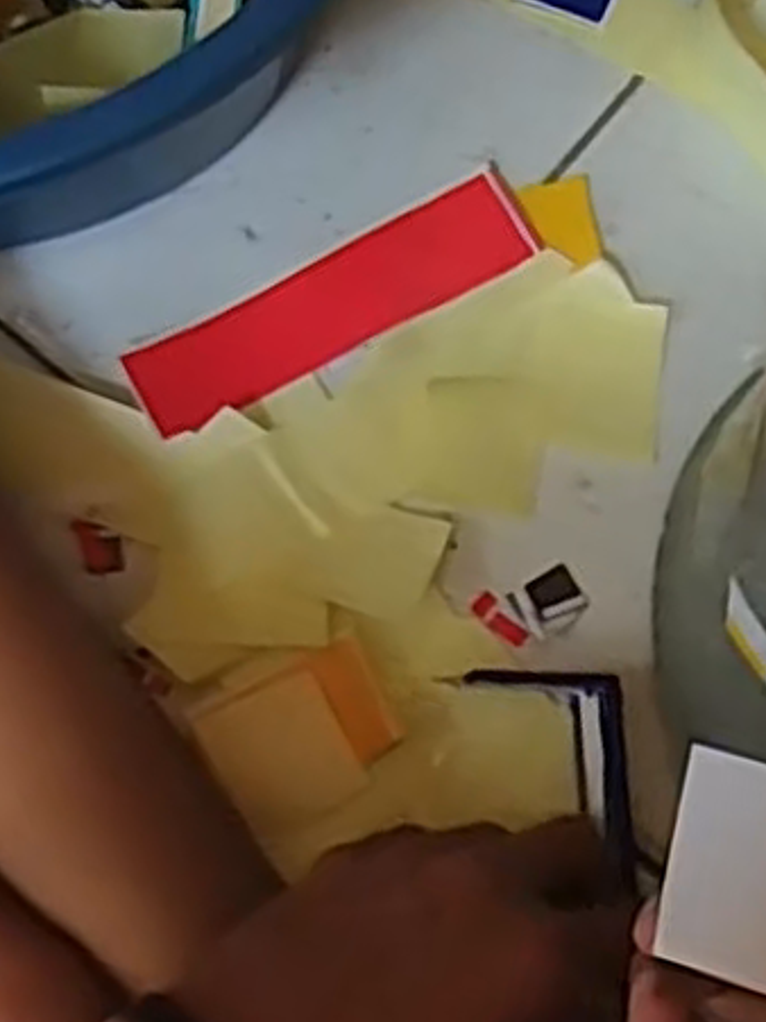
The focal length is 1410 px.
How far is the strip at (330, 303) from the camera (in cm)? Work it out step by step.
Endpoints: (138, 404), (521, 210)
Physical size ≈ 16.0 cm
Size in pixels = sqrt((521 - 138)^2 + (404 - 210)^2) = 429 px
Depth = focal length * physical size / size in pixels = 1410 * 16.0 / 429 = 52.6 cm
